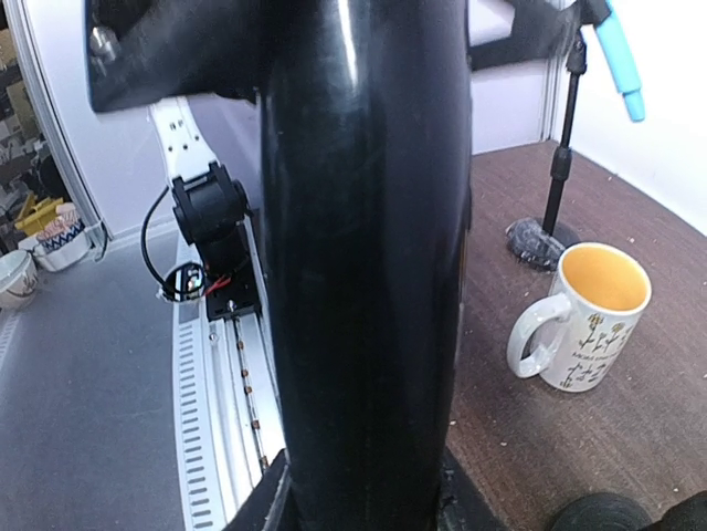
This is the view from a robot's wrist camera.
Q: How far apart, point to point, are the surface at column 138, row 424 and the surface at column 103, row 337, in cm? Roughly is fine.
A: 17 centimeters
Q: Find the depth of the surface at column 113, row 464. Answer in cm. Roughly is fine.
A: 28 centimeters
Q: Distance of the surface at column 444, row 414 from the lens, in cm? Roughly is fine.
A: 6 centimeters
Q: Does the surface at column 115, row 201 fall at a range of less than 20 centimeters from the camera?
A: Nope
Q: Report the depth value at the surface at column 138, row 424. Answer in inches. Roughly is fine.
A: 13 inches
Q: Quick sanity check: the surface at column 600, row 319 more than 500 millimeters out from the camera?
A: Nope
